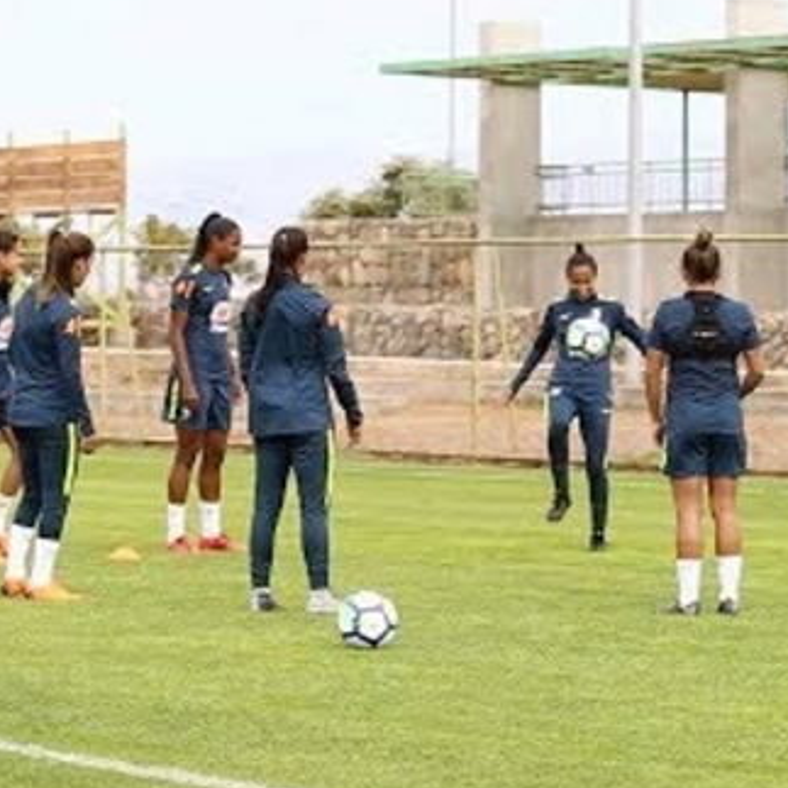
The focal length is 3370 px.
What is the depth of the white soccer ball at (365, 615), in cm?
1392.2
